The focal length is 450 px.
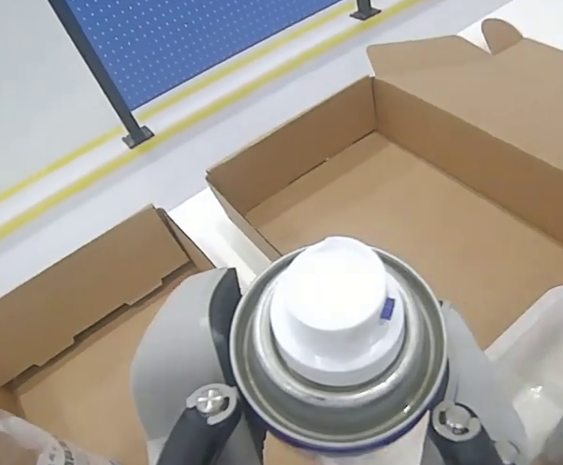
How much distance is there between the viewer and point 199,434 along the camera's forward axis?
9.0 cm

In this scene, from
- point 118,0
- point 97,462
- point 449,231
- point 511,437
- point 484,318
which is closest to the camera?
point 511,437

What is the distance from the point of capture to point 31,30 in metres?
2.04

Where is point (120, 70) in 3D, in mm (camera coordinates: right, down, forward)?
(-744, -743, 2294)

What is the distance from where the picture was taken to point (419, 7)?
2.57 metres

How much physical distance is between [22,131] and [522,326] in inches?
94.52

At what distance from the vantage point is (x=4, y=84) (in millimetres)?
2080

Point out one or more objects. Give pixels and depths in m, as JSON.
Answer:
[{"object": "spray can", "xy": [337, 351], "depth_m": 0.090}]

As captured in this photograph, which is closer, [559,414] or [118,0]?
[559,414]

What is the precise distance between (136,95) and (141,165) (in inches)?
15.45

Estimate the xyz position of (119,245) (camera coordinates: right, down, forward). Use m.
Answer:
(-0.148, 0.013, 0.429)

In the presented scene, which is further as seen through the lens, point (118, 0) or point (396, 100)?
point (118, 0)

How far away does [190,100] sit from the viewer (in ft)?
8.25

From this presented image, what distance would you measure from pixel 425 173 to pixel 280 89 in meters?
2.00

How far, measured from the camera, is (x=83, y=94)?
2.26 metres

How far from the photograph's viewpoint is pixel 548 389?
28.8cm

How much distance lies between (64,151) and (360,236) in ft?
7.34

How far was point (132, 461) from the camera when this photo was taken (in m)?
0.34
